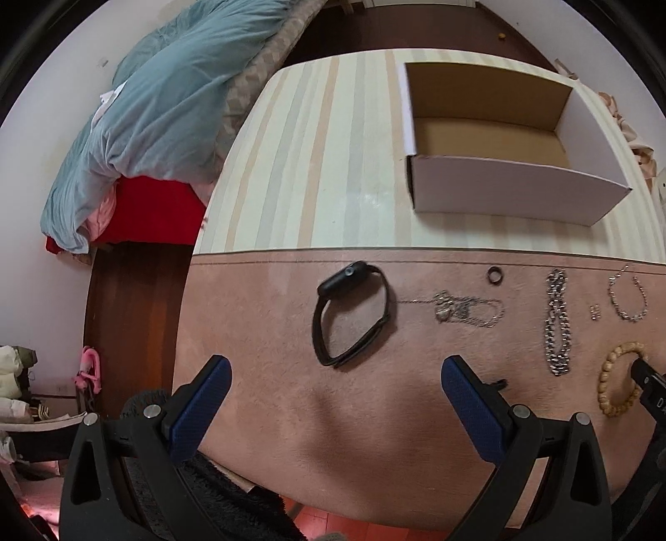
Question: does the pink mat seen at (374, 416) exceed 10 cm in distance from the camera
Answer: yep

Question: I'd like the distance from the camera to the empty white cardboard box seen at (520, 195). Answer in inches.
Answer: It's roughly 5 in from the lens.

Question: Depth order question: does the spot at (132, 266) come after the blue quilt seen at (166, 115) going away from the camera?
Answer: yep

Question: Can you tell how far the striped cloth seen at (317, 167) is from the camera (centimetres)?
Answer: I'd estimate 23 cm.

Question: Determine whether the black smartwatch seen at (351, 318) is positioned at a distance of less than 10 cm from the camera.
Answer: nope

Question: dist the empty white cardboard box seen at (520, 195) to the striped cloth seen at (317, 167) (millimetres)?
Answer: Looks like 183 mm.

